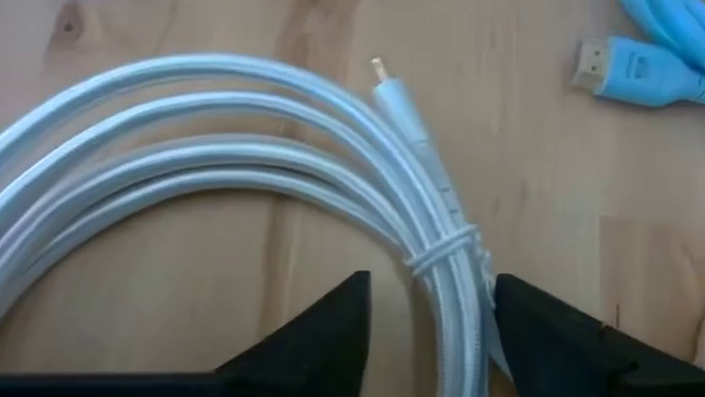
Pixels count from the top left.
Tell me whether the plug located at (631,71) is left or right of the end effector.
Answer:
Horizontally, the plug located at (631,71) is offset from the gripper to the right.
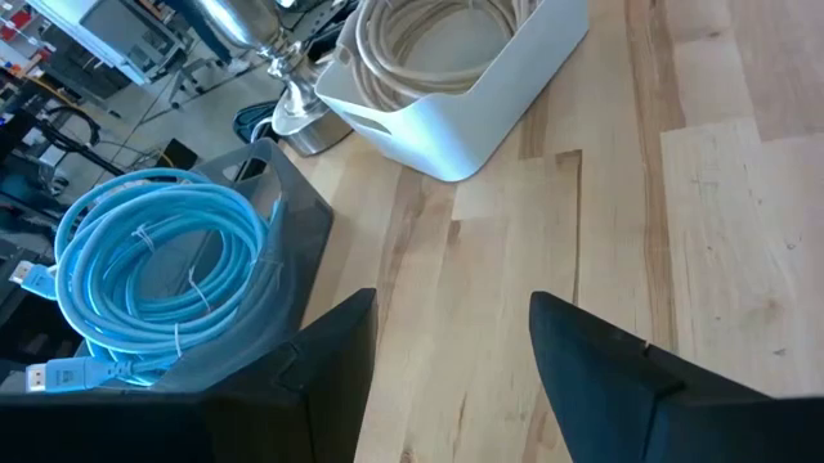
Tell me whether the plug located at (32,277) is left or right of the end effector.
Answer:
Horizontally, the plug located at (32,277) is offset from the gripper to the left.
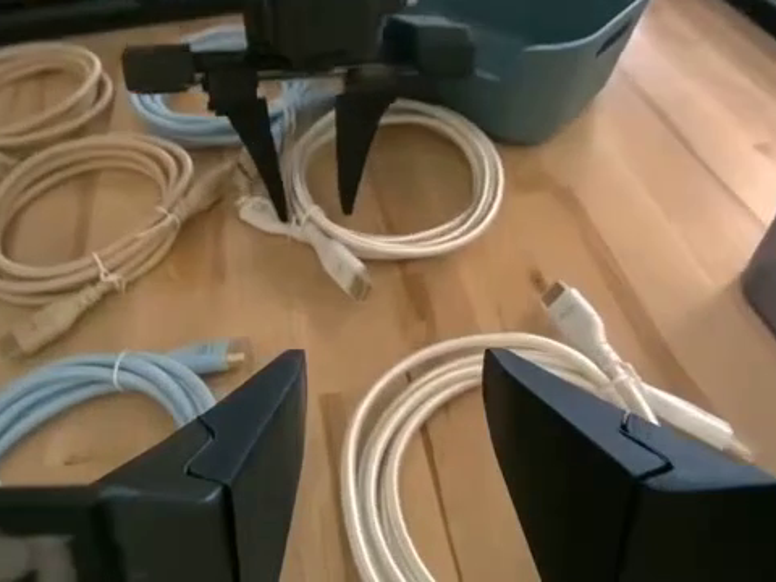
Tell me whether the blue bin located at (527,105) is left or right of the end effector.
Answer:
Horizontally, the blue bin is offset from the gripper to the right.
